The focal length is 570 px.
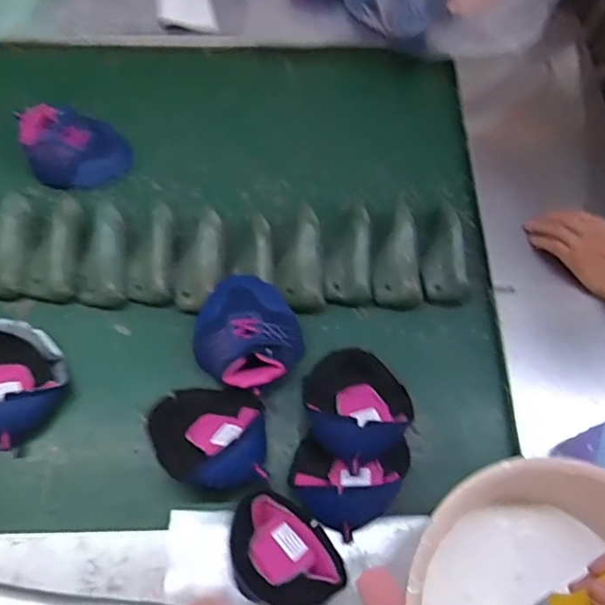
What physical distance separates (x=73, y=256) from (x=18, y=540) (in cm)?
37.1

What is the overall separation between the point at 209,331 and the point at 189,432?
12.8cm

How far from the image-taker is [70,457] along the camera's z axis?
70.0 cm

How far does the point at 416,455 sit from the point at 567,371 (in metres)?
0.25

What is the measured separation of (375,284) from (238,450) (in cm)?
29.9

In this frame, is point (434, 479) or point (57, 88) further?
point (57, 88)

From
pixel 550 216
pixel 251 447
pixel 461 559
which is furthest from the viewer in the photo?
pixel 550 216

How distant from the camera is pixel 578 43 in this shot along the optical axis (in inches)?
39.19

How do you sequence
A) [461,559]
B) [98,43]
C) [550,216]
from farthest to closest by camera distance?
[98,43]
[550,216]
[461,559]

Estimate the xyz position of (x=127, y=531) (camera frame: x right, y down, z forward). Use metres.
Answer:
(-0.205, 0.269, 0.667)

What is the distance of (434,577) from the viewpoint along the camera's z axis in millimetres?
638

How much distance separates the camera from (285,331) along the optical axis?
75.9 centimetres

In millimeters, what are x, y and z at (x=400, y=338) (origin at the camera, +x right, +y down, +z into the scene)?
(137, 51, 794)

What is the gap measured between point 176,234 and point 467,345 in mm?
459

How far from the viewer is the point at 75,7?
102.6 centimetres

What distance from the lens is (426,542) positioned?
54.7cm

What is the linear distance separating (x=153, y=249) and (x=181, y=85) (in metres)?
0.40

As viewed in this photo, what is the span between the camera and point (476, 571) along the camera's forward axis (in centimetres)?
63.1

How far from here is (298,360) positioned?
30.71 inches

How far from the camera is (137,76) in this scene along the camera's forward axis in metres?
1.04

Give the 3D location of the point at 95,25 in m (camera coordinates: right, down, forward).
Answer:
(-0.370, -0.495, 1.014)

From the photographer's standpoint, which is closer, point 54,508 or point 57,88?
point 54,508
